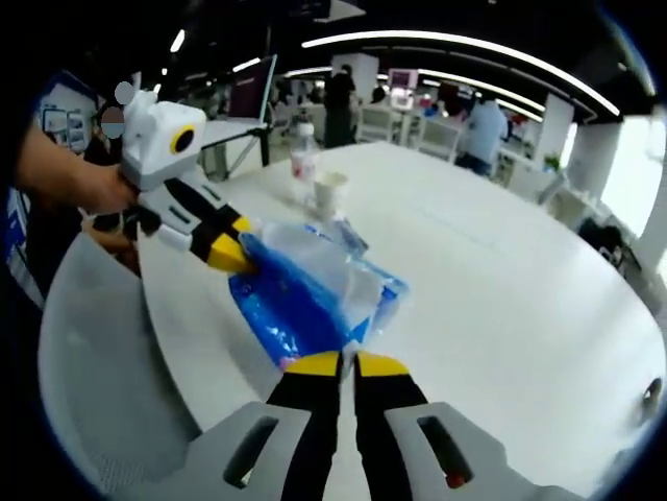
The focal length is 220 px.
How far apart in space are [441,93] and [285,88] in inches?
134.22

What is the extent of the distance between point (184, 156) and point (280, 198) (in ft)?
1.203

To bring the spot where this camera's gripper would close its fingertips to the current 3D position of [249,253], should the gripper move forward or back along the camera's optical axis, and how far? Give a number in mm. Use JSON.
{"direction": "forward", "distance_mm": 43}

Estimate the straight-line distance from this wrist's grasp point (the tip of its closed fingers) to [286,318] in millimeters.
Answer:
61

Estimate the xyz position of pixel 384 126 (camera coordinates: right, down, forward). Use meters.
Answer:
(0.544, -1.720, 2.614)

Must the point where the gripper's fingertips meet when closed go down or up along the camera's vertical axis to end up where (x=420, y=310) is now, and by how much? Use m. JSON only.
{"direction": "down", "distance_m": 0.024}

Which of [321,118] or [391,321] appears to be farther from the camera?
[321,118]

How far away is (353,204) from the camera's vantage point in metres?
0.502

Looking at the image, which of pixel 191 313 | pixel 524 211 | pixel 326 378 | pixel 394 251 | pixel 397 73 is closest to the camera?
pixel 326 378

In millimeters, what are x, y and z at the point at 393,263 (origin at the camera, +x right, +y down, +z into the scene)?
(82, 16, 359)

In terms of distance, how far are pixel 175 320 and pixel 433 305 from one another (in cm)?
37.4

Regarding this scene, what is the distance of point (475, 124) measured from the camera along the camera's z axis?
6.176ft

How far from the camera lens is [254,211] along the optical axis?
0.458 meters

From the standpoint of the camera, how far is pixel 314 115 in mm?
3601

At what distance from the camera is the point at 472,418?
0.553ft

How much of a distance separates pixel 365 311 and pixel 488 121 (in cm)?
272.0

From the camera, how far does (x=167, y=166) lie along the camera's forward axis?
0.421 ft

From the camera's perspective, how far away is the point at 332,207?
41.6 cm

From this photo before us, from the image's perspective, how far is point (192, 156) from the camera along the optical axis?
0.154 m

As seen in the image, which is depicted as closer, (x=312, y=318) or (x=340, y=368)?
(x=340, y=368)

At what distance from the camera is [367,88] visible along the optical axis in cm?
427.4

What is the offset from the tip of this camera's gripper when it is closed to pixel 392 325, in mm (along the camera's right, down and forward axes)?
(51, 37, 143)

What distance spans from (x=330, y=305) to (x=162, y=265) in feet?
1.244

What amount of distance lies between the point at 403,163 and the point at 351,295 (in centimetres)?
80.5

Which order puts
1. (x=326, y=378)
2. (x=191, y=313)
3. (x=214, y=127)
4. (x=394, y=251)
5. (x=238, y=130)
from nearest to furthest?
(x=326, y=378), (x=191, y=313), (x=394, y=251), (x=238, y=130), (x=214, y=127)

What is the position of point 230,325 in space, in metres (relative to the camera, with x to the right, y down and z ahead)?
(-0.146, 0.092, 0.249)

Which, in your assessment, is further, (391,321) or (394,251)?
(394,251)
